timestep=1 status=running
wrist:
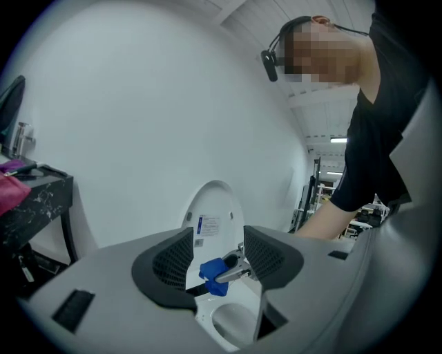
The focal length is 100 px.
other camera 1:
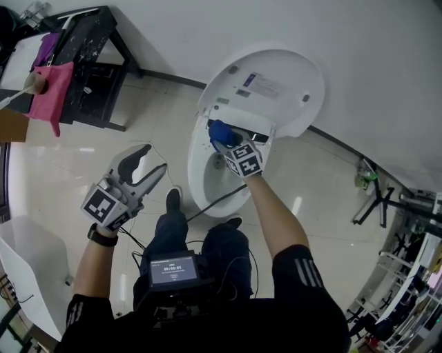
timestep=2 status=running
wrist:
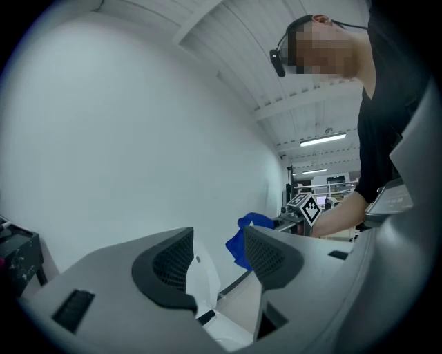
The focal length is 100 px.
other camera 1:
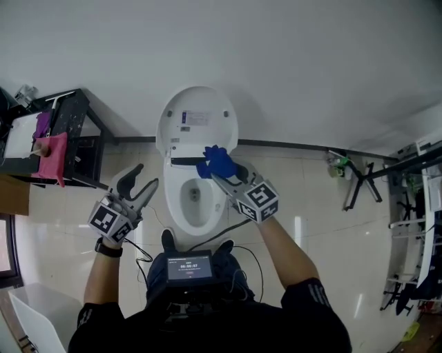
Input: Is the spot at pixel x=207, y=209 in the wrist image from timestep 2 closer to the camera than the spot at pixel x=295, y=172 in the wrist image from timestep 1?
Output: yes
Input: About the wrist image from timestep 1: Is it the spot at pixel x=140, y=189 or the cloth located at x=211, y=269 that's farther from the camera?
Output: the spot at pixel x=140, y=189
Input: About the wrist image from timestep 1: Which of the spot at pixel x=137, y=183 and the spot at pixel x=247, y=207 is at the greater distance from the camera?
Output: the spot at pixel x=247, y=207
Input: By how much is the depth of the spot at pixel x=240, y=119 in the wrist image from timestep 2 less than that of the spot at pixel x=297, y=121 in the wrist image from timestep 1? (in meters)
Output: 0.517 m
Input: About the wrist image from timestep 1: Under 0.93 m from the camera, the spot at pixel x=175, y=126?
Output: yes
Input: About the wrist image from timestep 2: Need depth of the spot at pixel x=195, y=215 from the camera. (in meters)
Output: 0.578 m
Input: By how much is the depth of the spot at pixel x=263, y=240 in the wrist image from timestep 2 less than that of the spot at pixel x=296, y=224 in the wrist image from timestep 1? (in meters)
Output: 2.111 m
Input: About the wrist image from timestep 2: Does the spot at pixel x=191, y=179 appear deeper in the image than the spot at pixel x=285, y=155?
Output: no
